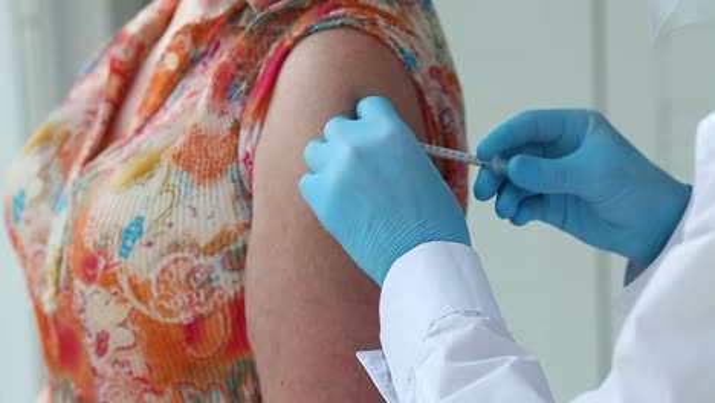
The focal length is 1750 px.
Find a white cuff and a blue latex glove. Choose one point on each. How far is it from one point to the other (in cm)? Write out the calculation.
White cuff: pixel (650, 272), depth: about 132.0 cm
Blue latex glove: pixel (582, 182), depth: about 132.0 cm
Difference across the image: about 8.5 cm
Depth difference = 132.0 - 132.0 = 0.0 cm
Distance = sqrt(difference across the image^2 + depth difference^2) = sqrt(8.5^2 + 0.0^2) = 8.5 cm
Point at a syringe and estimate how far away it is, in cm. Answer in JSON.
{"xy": [468, 157], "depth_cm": 126.3}
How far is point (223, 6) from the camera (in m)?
1.414
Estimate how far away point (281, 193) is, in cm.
126.8
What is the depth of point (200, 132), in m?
1.329
